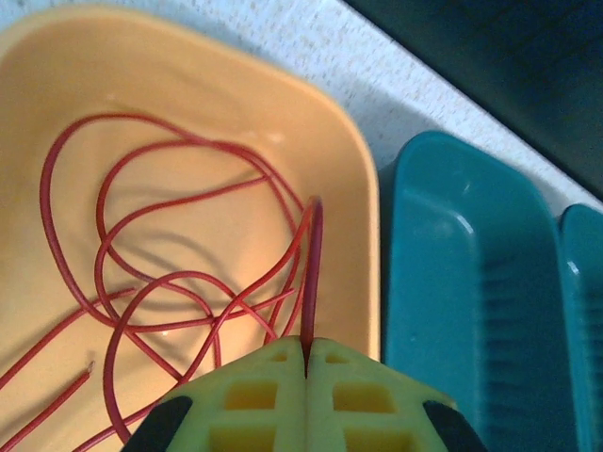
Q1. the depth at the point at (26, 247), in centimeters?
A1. 15.7 cm.

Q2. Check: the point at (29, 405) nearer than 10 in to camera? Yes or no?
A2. Yes.

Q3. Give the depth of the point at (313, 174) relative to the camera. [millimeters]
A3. 216 mm.

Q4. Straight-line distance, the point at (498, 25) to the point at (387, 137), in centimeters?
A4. 13.7 cm.

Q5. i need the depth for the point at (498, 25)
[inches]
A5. 12.1 in.

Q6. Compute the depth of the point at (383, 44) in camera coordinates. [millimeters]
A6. 326 mm.

